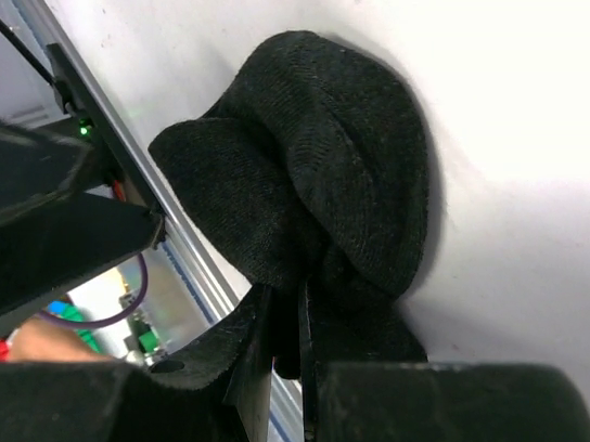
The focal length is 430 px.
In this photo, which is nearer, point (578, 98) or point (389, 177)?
point (578, 98)

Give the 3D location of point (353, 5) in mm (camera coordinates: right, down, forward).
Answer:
(14, -50, 100)

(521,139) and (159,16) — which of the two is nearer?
(521,139)

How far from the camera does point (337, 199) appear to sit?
109 millimetres

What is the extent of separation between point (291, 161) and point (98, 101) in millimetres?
300

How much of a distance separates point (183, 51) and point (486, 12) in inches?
5.62

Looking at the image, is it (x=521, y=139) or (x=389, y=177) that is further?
(x=389, y=177)

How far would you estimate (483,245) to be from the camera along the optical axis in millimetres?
99

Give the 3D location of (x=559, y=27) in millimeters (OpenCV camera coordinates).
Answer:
(42, -31, 68)

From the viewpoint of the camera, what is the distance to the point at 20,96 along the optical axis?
0.63m

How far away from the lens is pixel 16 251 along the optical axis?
0.15 meters

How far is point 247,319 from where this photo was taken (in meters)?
0.10

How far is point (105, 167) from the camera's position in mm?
369

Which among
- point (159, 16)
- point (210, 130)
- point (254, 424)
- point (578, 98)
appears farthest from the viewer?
point (159, 16)

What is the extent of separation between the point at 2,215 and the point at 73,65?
0.32 metres

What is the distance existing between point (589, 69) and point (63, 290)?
166 millimetres

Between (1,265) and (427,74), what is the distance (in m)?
0.16

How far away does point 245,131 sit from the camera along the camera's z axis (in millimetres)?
138

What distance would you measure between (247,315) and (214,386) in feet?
0.14

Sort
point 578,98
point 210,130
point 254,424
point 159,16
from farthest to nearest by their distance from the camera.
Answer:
point 159,16 > point 210,130 > point 254,424 > point 578,98

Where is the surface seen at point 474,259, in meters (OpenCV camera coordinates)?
(0.044, 0.009, 0.102)

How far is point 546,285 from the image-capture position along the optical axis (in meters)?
0.09

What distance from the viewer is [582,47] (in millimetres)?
66
